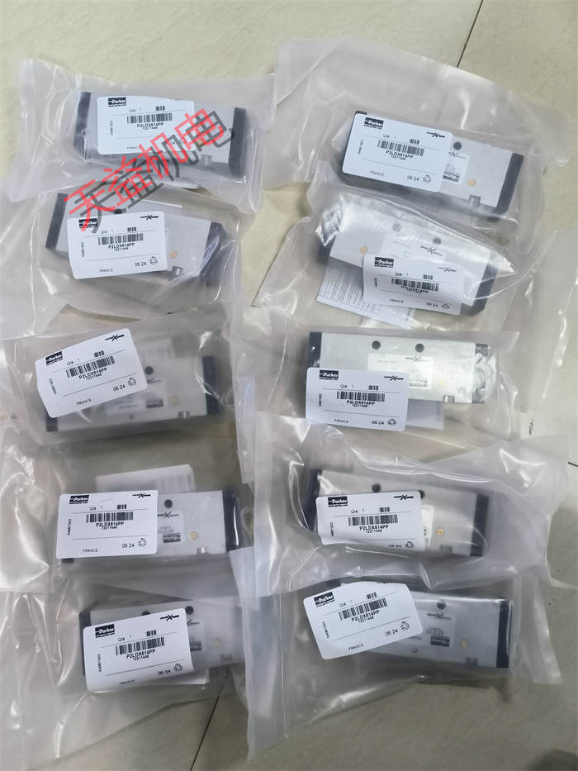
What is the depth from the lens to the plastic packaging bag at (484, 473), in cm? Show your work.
Edges: (254, 504), (560, 504)
Actual size across the view ≈ 25.6 cm
Size in the image = 560 − 254 = 306 px
Focal length ≈ 600 px
Distance = focal length × actual size ÷ size in the image = 600 × 25.6 ÷ 306 = 50.2 cm
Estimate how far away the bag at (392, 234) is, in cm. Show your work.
Edges: (284, 237), (496, 318)
Actual size across the view ≈ 19.5 cm
Size in the image = √((496 − 284)² + (318 − 237)²) = 227 px
Distance = focal length × actual size ÷ size in the image = 600 × 19.5 ÷ 227 = 51.5 cm
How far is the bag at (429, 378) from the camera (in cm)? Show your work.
Edges: (234, 403), (513, 387)
Actual size across the view ≈ 23.8 cm
Size in the image = √((513 − 234)² + (403 − 387)²) = 279 px
Distance = focal length × actual size ÷ size in the image = 600 × 23.8 ÷ 279 = 51.2 cm
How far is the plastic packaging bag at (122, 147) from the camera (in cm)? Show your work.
Edges: (16, 130), (263, 150)
Actual size across the view ≈ 22.1 cm
Size in the image = √((263 − 16)² + (150 − 130)²) = 248 px
Distance = focal length × actual size ÷ size in the image = 600 × 22.1 ÷ 248 = 53.5 cm
